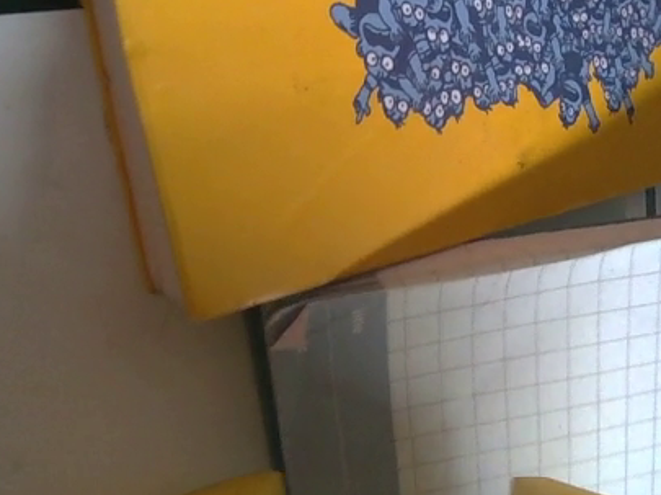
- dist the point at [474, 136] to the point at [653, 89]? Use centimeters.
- 5.1 cm
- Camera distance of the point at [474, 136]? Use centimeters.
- 10.0 cm
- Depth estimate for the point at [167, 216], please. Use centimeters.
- 7.7 cm
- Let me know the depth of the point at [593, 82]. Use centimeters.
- 11.4 cm
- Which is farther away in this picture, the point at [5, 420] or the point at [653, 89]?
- the point at [653, 89]
